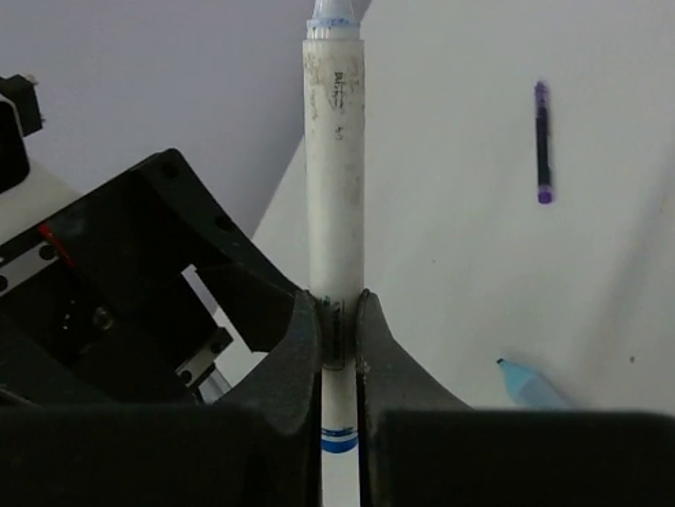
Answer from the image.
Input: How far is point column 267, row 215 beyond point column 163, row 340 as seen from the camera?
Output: Approx. 19.5 in.
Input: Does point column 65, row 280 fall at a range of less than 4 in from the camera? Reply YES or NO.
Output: NO.
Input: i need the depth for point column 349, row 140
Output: Approx. 4.8 in.
